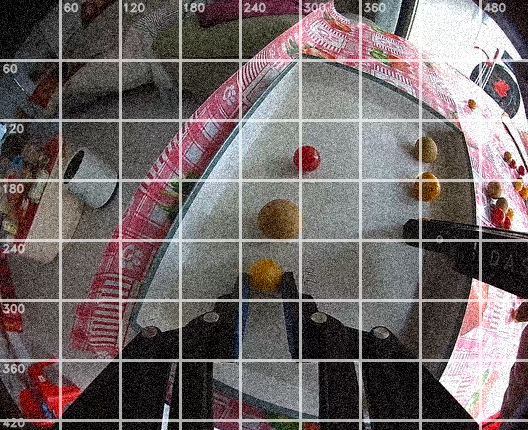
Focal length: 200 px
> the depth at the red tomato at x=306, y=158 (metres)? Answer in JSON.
{"result_m": 0.138}
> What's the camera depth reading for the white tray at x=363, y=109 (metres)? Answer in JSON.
{"result_m": 0.175}
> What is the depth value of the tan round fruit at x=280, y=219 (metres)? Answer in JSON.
{"result_m": 0.118}
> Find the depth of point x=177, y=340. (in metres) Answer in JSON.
{"result_m": 0.066}
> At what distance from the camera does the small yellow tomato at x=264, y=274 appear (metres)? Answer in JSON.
{"result_m": 0.116}
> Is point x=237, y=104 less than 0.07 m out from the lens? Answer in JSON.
{"result": false}
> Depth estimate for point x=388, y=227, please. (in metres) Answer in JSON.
{"result_m": 0.136}
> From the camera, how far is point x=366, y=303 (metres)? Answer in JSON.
{"result_m": 0.122}
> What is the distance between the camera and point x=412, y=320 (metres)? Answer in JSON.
{"result_m": 0.115}
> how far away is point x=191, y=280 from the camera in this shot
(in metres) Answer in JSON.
{"result_m": 0.136}
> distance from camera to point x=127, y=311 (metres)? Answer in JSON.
{"result_m": 0.116}
